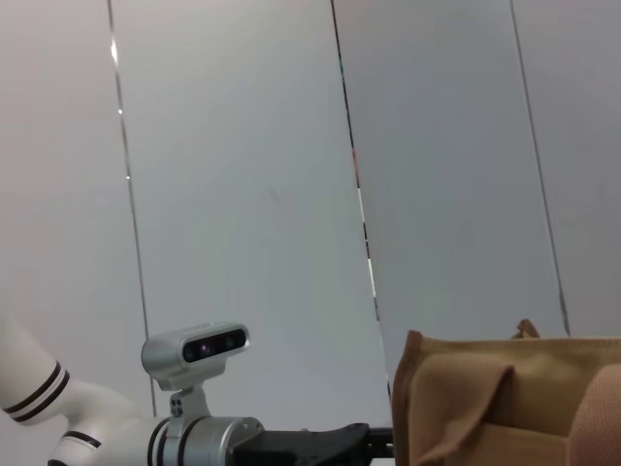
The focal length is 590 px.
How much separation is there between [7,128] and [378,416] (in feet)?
2.46

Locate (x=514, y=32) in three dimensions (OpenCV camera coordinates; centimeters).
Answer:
(25.2, -25.7, 75.6)

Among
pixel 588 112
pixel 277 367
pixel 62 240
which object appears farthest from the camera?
pixel 277 367

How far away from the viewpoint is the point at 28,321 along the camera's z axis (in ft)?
2.65

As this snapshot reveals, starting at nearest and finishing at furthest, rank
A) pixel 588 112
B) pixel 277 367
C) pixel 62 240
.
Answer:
pixel 588 112
pixel 62 240
pixel 277 367

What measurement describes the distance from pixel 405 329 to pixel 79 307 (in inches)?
20.56

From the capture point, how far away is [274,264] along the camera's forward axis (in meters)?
0.99

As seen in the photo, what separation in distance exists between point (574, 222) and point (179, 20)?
0.68 meters

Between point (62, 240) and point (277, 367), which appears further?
point (277, 367)

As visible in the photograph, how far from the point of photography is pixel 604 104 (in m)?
0.66

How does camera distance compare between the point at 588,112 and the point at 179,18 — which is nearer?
the point at 588,112

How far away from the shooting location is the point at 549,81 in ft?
2.35

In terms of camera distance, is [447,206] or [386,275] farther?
[386,275]

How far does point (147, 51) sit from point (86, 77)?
105 mm

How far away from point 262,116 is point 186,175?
174 millimetres

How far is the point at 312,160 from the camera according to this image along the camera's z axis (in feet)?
3.43

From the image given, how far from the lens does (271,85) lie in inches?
40.34

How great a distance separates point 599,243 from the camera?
0.69m

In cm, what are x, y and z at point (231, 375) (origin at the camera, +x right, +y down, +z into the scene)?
(-13.5, 22.3, 93.1)

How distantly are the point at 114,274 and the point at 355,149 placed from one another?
18.78 inches

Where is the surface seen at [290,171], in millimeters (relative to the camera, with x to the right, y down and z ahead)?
(-46, -110, 1023)

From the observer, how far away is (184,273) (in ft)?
3.00

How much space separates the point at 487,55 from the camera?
794 mm
